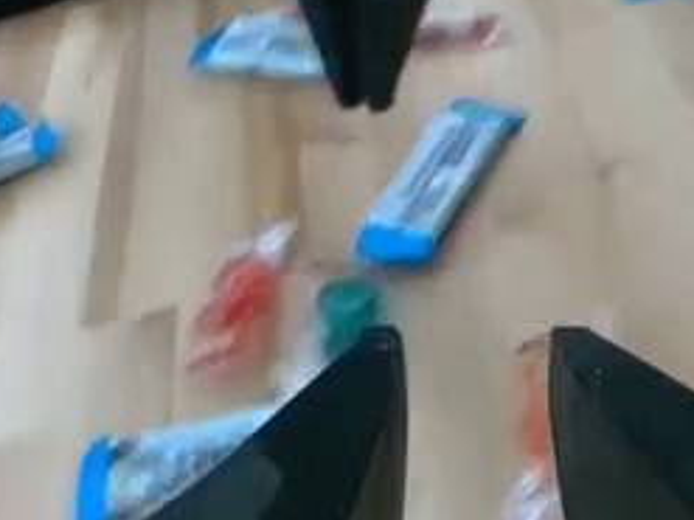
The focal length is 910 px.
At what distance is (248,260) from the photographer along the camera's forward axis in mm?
366

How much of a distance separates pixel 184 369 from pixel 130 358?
26mm

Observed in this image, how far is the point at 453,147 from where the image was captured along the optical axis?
1.219 ft

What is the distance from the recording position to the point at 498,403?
300 mm

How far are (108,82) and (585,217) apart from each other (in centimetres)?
28.2

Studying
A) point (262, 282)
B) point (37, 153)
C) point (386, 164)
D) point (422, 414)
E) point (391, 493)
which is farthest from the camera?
point (37, 153)

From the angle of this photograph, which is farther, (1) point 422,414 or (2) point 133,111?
(2) point 133,111

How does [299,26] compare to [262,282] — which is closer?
[262,282]

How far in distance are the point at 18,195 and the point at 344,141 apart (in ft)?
0.55

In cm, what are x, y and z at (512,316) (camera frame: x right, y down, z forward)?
(5.9, 1.9, 32.0)

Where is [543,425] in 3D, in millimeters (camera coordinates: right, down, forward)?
(63, 52, 289)

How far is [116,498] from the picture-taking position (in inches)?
12.15

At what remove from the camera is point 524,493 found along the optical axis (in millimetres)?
277

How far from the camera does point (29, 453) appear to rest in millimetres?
345

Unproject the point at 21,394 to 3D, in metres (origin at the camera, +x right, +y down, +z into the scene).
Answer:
(-0.127, 0.052, 0.366)

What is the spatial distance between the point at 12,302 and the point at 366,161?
165mm

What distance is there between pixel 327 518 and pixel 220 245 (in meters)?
0.33

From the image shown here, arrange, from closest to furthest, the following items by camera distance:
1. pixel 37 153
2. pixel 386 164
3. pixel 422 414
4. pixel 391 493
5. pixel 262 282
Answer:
pixel 391 493 → pixel 422 414 → pixel 262 282 → pixel 386 164 → pixel 37 153

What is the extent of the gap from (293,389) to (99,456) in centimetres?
7.0

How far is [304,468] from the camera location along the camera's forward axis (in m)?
0.07

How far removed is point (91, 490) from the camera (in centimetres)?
31.6

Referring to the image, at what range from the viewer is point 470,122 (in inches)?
14.96

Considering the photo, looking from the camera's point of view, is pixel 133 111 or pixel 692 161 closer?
pixel 692 161
